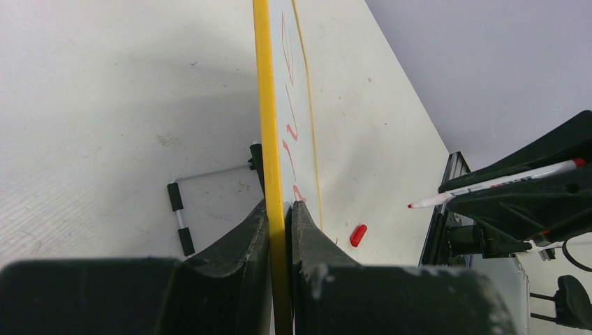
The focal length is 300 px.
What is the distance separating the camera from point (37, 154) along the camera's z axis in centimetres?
23.1

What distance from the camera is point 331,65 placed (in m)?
0.540

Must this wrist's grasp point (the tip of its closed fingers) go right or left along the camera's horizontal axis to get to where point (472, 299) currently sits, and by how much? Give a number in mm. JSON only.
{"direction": "right", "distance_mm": 24}

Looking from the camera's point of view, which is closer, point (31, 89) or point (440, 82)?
point (31, 89)

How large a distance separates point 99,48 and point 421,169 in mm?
629

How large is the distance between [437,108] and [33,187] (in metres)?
0.847

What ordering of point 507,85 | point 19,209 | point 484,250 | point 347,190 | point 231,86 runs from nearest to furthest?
point 19,209 < point 231,86 < point 347,190 < point 484,250 < point 507,85

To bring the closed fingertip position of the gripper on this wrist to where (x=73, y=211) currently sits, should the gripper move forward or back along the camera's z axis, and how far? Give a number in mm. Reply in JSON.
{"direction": "forward", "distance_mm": 88}

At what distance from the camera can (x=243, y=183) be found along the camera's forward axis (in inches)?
13.83

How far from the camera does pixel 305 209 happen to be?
126 millimetres

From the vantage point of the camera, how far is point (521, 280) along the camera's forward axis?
0.985 m

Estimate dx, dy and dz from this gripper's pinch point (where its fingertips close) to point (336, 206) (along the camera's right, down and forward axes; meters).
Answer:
(0.069, 0.035, 0.304)

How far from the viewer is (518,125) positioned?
73.8 centimetres

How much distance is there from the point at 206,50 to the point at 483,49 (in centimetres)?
64.0

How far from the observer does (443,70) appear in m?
0.749

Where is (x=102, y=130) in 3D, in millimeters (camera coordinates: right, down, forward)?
(-170, -37, 266)

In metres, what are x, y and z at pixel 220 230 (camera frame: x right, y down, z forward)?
(-0.077, 0.062, 0.318)

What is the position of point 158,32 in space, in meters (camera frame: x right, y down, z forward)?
(-0.148, -0.151, 0.326)

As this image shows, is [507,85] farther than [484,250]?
Yes

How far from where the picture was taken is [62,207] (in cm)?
23.3

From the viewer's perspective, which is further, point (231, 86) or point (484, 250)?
point (484, 250)

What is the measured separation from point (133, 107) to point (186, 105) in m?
0.055

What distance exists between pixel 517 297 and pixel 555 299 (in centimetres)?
149.3

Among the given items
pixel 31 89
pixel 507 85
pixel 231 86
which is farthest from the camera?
pixel 507 85

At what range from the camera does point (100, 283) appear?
0.105ft

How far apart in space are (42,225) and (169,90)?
0.552 ft

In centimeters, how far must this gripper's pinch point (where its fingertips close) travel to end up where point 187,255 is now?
18.0
